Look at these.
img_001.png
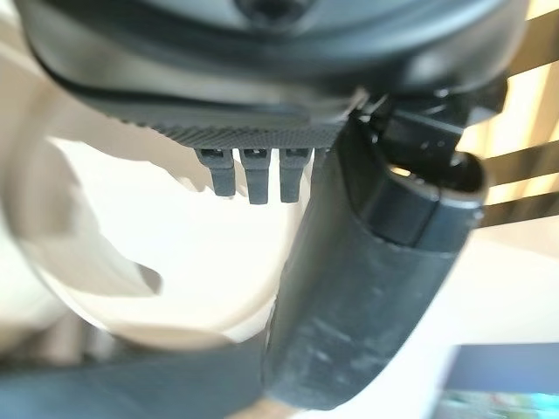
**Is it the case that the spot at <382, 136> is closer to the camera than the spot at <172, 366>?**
Yes.

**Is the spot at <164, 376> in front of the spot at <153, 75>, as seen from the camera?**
No.

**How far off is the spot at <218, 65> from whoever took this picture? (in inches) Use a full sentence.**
The image puts the spot at <218, 65> at a depth of 1.8 inches.

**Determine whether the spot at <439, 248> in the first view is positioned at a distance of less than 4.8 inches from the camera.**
Yes.

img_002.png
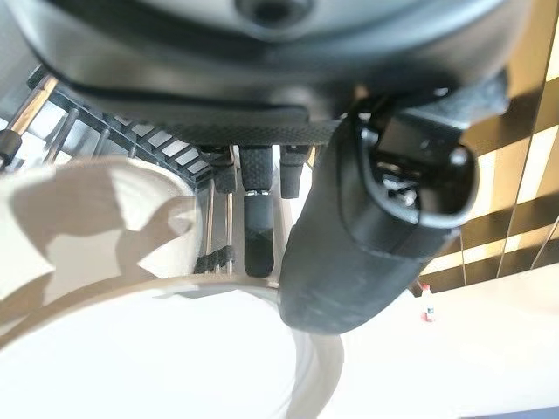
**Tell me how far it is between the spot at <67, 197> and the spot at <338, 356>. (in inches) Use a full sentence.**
The spot at <338, 356> lies at a distance from the spot at <67, 197> of about 8.2 inches.

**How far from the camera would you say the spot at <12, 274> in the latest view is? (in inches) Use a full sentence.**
From the lens, the spot at <12, 274> in the latest view is about 5.9 inches away.

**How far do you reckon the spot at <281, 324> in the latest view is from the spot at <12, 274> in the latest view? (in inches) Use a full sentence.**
The spot at <12, 274> in the latest view lies at a distance from the spot at <281, 324> in the latest view of about 6.2 inches.

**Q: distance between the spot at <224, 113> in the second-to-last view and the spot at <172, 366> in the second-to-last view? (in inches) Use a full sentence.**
From the spot at <224, 113> in the second-to-last view to the spot at <172, 366> in the second-to-last view it is 7.0 inches.

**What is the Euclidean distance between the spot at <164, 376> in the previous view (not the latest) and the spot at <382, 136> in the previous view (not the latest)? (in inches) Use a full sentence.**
The distance from the spot at <164, 376> in the previous view (not the latest) to the spot at <382, 136> in the previous view (not the latest) is 7.5 inches.

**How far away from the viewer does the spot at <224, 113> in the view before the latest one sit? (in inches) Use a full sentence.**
The spot at <224, 113> in the view before the latest one is at a depth of 2.2 inches.

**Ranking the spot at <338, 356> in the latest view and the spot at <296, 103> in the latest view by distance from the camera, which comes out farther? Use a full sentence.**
Seen from the camera, of the spot at <338, 356> in the latest view and the spot at <296, 103> in the latest view the further one is the spot at <338, 356> in the latest view.

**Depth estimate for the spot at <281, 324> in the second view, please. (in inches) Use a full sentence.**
The camera sees the spot at <281, 324> in the second view at a depth of 6.2 inches.

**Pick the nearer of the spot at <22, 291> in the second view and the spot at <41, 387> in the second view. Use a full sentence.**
Of the two, the spot at <22, 291> in the second view and the spot at <41, 387> in the second view, the one nearest the camera is the spot at <41, 387> in the second view.

